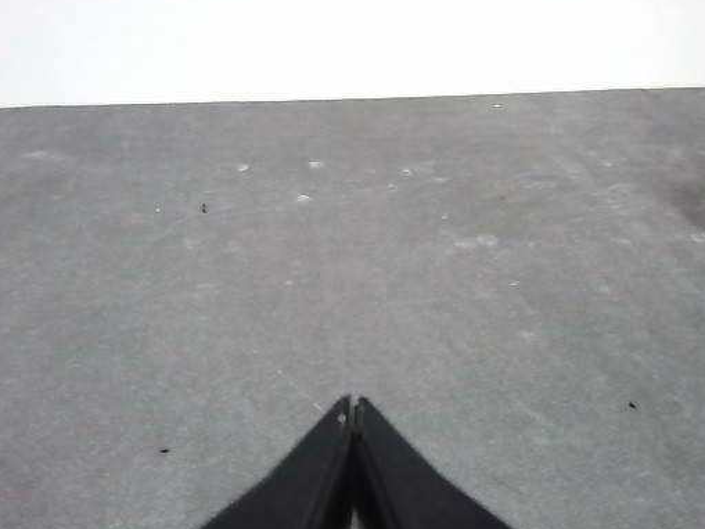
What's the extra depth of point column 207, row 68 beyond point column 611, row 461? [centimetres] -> roughly 41.8 centimetres
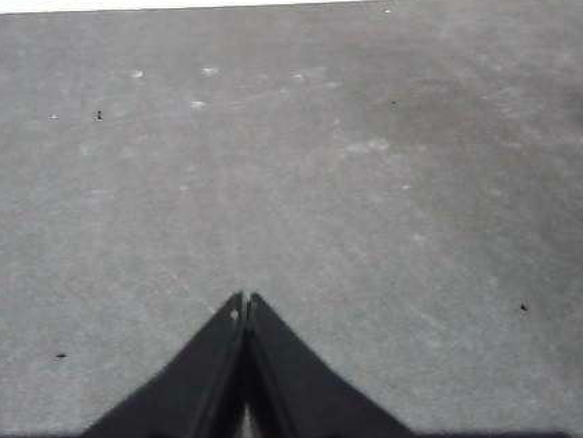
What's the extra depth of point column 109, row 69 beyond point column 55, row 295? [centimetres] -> roughly 23.3 centimetres
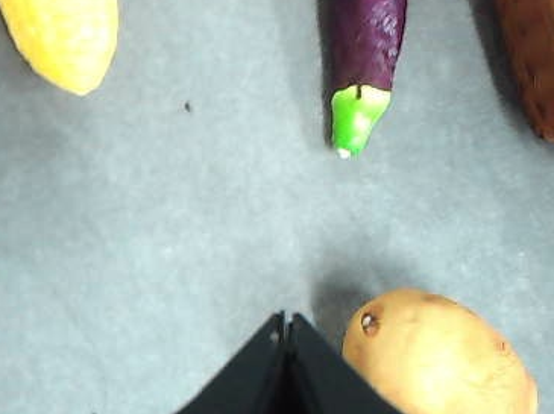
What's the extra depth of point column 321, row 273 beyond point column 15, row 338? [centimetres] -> roughly 6.6 centimetres
